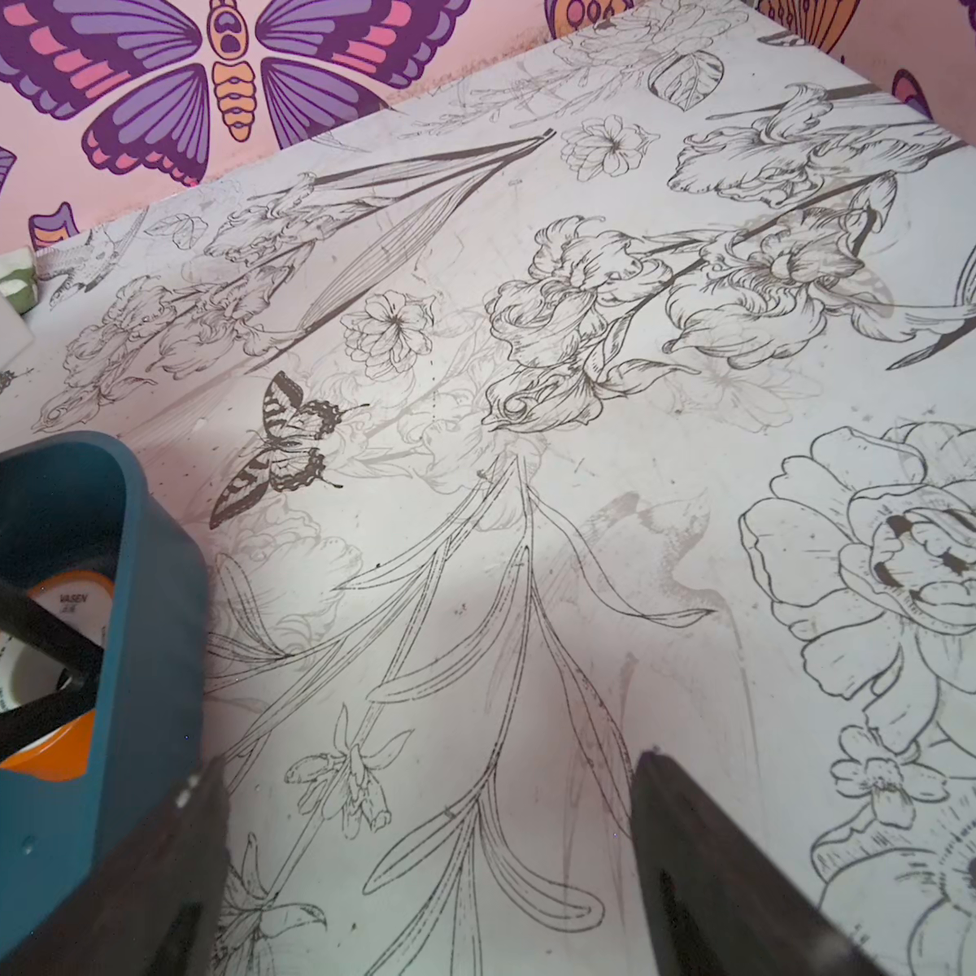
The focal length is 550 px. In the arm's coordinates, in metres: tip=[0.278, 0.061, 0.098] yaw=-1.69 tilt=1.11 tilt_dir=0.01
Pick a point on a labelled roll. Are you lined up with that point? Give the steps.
Labelled roll: at (12, 673)
Going straight down, the gripper lands at: (510, 842)
Gap right in the picture ≈ -0.151 m
Gap up in the picture ≈ 0.041 m
Picture right, in the arm's axes = (cos(yaw), sin(yaw)) = (cos(-1.69), sin(-1.69)) = (-0.119, -0.993)
Picture up, in the arm's axes = (-sin(yaw), cos(yaw)) = (0.993, -0.119)
Move = gap right · picture right + gap up · picture up = -0.151 · (-0.119, -0.993) + 0.041 · (0.993, -0.119) = (0.059, 0.145) m
New position = tip + move = (0.278, 0.061) + (0.059, 0.145) = (0.337, 0.206) m
Length of the move = √(0.059² + 0.145²) = 0.157 m
Lined up (within 0.02 m)? 0.157 ≥ 0.02, so no
